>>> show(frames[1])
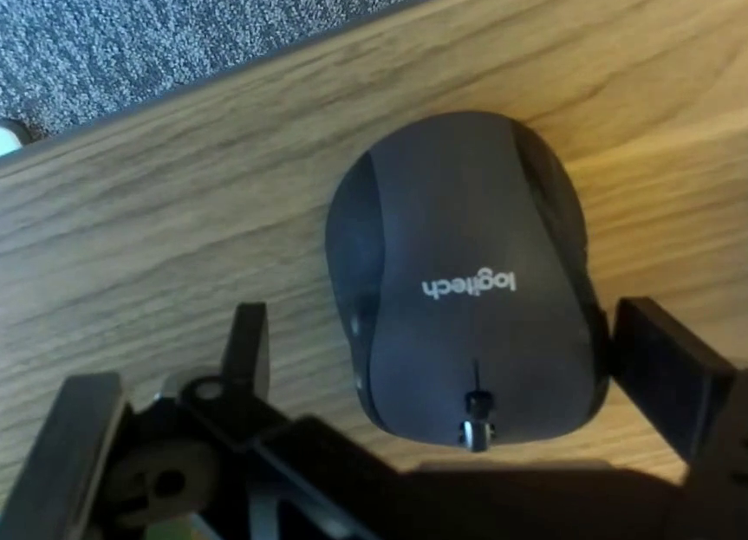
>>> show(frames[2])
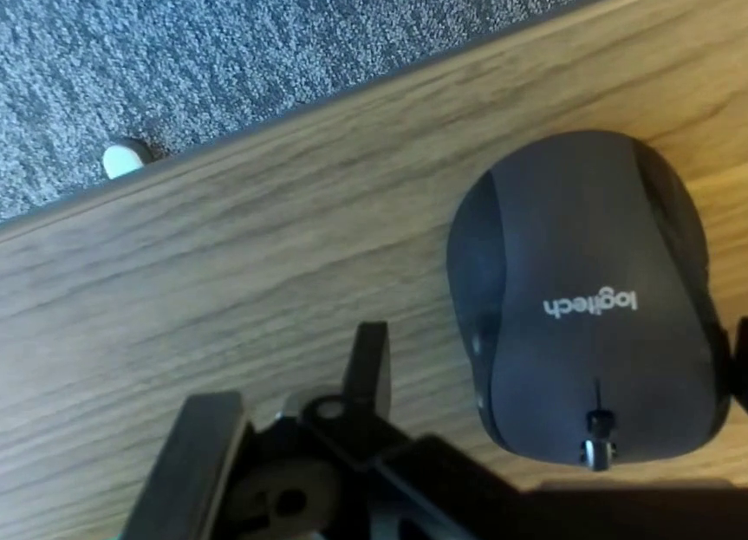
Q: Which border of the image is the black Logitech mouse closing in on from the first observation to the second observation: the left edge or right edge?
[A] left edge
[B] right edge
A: [B]
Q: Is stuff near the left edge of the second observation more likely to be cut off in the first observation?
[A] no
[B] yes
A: [B]
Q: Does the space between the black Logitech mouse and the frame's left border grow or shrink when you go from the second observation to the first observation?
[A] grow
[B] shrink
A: [B]
